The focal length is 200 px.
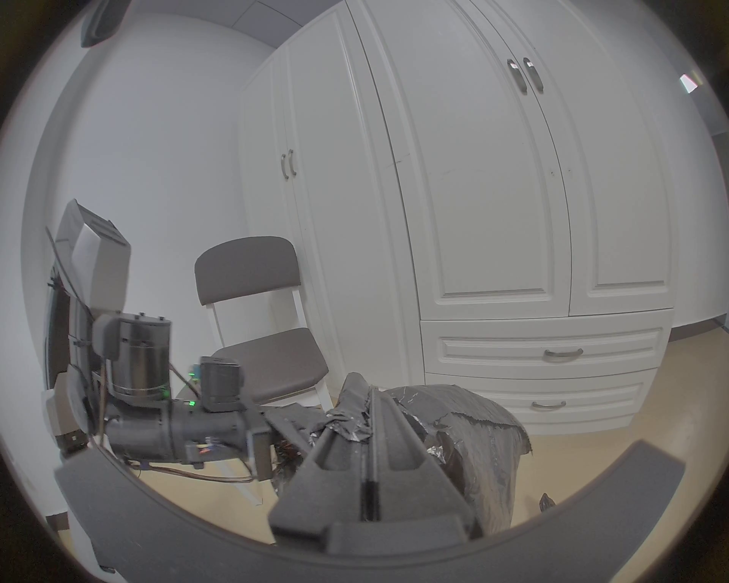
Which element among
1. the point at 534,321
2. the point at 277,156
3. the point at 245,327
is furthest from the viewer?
the point at 245,327

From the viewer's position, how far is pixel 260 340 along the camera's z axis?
0.637 meters

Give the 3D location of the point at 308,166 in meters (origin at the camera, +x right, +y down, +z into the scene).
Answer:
(-0.195, -0.444, 0.603)

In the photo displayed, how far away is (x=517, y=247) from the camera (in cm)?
37.6

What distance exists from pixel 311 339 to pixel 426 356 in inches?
14.23

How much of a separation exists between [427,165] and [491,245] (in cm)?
25.2

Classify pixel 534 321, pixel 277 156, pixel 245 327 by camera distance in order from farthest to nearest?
1. pixel 245 327
2. pixel 277 156
3. pixel 534 321

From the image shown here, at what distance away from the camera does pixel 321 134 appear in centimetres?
54.1

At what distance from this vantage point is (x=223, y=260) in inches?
23.67

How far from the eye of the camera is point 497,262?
1.344ft

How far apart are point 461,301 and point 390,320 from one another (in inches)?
8.80

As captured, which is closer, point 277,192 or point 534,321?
point 534,321

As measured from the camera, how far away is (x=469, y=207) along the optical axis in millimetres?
409

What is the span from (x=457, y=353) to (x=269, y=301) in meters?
0.869

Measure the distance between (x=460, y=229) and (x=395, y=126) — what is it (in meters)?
0.329

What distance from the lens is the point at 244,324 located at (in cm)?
89.1

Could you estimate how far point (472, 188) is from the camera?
0.392 metres

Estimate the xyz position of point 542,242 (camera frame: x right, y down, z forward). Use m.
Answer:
(0.407, -0.113, 0.342)

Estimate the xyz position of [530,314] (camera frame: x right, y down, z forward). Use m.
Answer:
(0.411, 0.053, 0.393)

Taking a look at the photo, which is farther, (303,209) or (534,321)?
(303,209)

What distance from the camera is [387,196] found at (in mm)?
502

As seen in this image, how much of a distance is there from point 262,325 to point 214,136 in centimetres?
105.7

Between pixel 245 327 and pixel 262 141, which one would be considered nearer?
pixel 262 141
